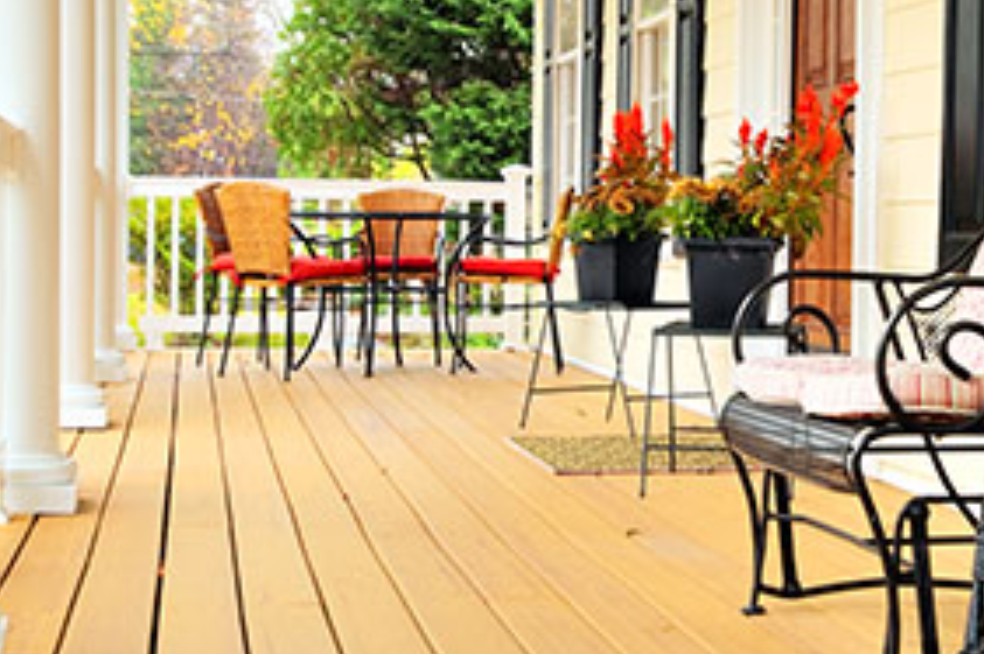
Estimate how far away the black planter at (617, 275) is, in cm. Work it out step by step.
Edge pixels: (574, 271), (657, 271)
Physical size ≈ 23.6 cm
Size in the image = 657 − 574 = 83 px
Focal length ≈ 1890 px
Depth = focal length × physical size / size in the image = 1890 × 23.6 / 83 = 537.4 cm
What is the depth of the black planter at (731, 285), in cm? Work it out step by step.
Edge pixels: (683, 251), (780, 251)
Physical size ≈ 26.1 cm
Size in the image = 780 − 683 = 97 px
Depth = focal length × physical size / size in the image = 1890 × 26.1 / 97 = 508.5 cm
